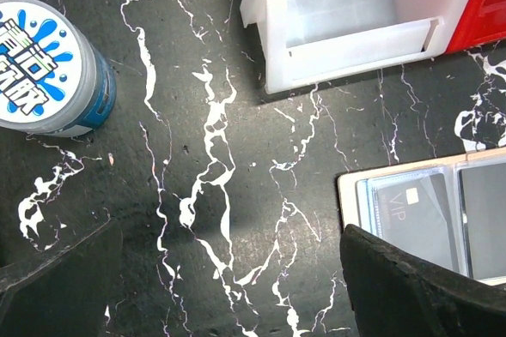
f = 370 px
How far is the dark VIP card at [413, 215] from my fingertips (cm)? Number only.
18.2
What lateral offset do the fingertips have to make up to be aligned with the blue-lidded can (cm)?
9.6 left
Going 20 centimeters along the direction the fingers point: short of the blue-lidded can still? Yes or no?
No
